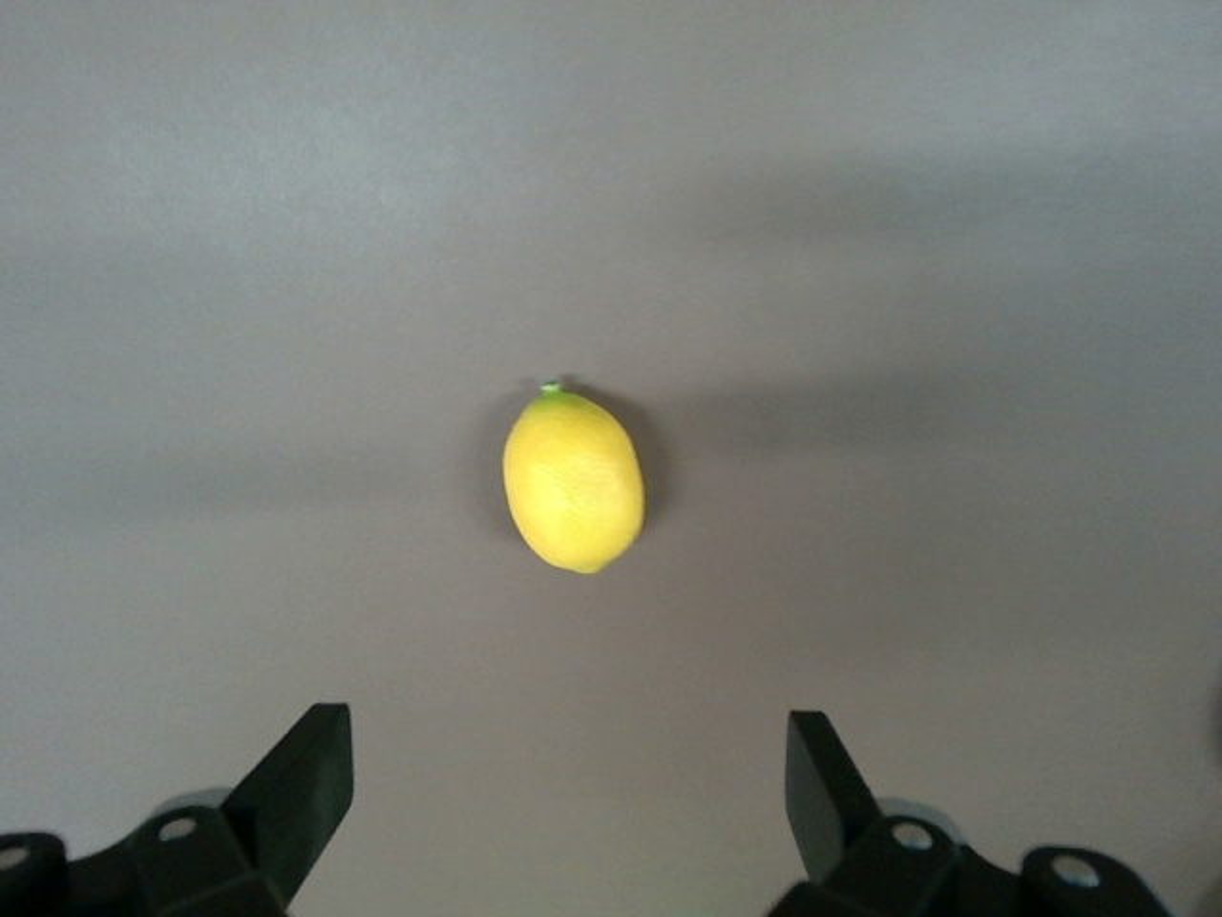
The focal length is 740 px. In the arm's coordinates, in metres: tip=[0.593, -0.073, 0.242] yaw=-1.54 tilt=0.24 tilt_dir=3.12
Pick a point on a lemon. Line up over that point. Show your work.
Lemon: pixel (575, 488)
Going straight down, the gripper lands at: (597, 477)
Offset right in the image ≈ -0.010 m
Offset up in the image ≈ -0.004 m
Image right, in the arm's axes = (cos(yaw), sin(yaw)) = (cos(-1.54), sin(-1.54)) = (0.031, -1.000)
Image up, in the arm's axes = (-sin(yaw), cos(yaw)) = (1.000, 0.031)
Move = offset right · image right + offset up · image up = -0.010 · (0.031, -1.000) + (-0.004) · (1.000, 0.031) = (-0.004, 0.010) m
Goal = tip + move = (0.593, -0.073) + (-0.004, 0.010) = (0.589, -0.063) m
Distance to move = √((-0.004)² + 0.010²) = 0.011 m
Lined up to begin with (within 0.02 m)? 0.011 < 0.02, so yes
